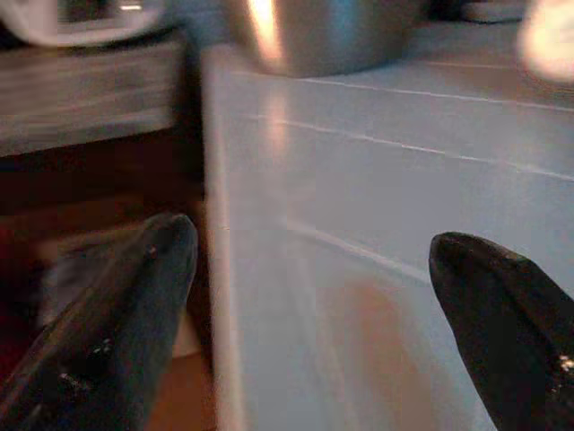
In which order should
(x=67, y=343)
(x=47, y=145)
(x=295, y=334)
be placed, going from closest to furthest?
1. (x=67, y=343)
2. (x=295, y=334)
3. (x=47, y=145)

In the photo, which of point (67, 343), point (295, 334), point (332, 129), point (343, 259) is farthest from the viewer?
point (332, 129)

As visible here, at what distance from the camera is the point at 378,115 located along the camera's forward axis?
290 millimetres

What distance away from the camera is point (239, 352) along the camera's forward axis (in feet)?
0.418

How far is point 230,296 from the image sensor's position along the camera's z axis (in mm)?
149

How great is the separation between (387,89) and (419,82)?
3.7cm

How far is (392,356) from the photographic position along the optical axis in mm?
120

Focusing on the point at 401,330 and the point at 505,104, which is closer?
the point at 401,330

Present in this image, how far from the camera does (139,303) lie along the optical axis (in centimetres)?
6.6

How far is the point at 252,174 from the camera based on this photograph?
231mm

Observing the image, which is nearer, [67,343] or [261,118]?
[67,343]

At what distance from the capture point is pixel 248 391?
11.5 centimetres

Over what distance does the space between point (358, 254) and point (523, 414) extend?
9.8cm

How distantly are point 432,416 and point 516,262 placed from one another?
0.055 metres

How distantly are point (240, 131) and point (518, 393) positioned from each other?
0.852ft

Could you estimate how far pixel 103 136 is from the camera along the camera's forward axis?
34.8 centimetres

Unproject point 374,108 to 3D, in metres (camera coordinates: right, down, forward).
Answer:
(0.072, -0.090, 0.304)

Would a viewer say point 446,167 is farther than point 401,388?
Yes

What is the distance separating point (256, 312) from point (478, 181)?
0.466 feet

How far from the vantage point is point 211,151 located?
281 millimetres

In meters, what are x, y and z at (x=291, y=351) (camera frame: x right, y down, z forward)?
(0.001, 0.047, 0.126)

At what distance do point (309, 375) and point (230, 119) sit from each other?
0.807 feet

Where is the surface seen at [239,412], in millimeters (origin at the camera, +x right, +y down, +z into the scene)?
(-15, 60, 110)
